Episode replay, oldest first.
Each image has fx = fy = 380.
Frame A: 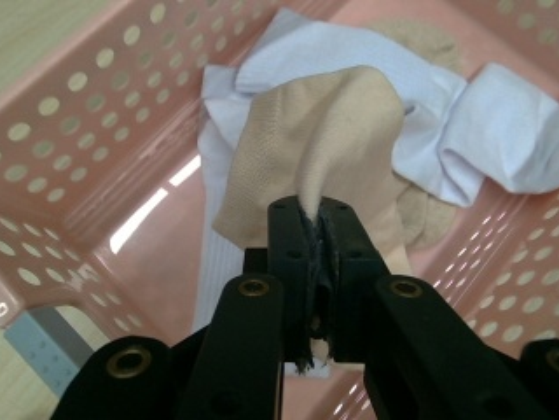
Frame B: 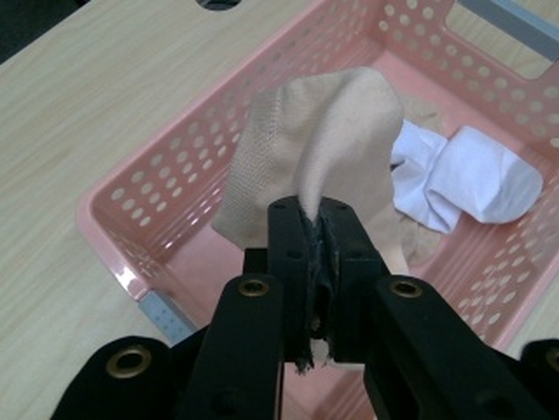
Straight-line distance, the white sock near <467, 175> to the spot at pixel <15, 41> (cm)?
About 136.5 cm.
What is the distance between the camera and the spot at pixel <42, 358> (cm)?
About 25.4 cm.
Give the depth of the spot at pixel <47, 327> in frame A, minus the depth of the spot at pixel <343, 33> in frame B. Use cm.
-19.1 cm.
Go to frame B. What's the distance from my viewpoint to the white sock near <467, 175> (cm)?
About 29.0 cm.
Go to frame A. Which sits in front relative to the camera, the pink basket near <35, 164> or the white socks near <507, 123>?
The pink basket.
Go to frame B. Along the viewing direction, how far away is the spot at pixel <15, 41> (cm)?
About 113.8 cm.
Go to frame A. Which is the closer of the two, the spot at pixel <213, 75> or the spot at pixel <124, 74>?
The spot at pixel <124, 74>.
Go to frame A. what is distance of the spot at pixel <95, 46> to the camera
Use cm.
About 14.9 cm.
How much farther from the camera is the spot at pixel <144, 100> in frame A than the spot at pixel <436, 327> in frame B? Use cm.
13.2 cm.
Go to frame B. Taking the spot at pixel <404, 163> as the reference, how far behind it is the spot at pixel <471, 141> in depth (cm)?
About 4.9 cm.
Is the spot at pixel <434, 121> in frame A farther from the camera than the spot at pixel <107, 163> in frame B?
No.
